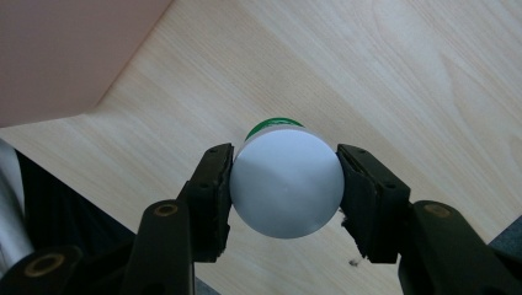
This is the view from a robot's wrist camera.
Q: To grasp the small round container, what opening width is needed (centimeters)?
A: 3.3
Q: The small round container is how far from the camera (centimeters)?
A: 7.6
